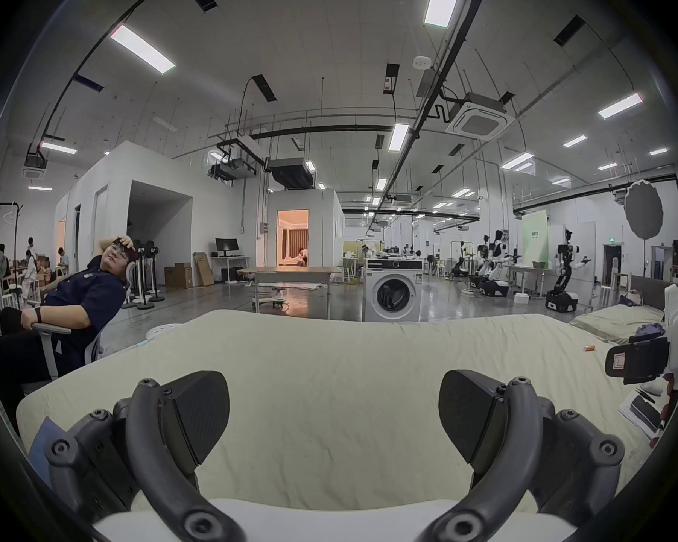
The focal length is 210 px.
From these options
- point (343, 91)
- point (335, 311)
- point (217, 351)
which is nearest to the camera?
point (217, 351)

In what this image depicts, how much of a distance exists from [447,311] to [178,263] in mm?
5903

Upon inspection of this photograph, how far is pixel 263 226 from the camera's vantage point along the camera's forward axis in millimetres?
6694

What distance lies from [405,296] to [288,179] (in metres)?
5.275

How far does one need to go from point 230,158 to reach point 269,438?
6561mm

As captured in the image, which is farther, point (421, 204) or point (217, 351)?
point (421, 204)

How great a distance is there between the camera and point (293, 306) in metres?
3.539

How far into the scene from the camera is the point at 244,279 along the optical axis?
19.466ft

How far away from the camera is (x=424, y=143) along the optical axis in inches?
259.76

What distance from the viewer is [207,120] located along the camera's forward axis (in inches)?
187.56

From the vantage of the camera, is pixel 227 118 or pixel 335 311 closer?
pixel 335 311

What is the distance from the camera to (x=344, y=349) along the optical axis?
27.42 inches

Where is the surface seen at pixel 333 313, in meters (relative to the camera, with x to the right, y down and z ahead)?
(-0.086, 0.639, 3.158)

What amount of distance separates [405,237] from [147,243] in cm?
799.7

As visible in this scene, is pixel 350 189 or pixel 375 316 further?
pixel 350 189

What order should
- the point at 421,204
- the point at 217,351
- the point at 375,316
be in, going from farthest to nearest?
1. the point at 421,204
2. the point at 375,316
3. the point at 217,351

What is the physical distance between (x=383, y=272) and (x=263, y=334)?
151.5 centimetres

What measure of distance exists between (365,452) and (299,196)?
7.327 m

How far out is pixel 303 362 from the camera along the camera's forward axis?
1.937 feet

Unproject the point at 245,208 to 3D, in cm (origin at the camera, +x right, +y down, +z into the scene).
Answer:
(-297.8, -202.3, 623.5)

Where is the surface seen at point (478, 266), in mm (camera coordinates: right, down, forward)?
(4059, -122, 5355)

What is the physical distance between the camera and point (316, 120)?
5490 millimetres

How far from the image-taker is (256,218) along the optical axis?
246.32 inches
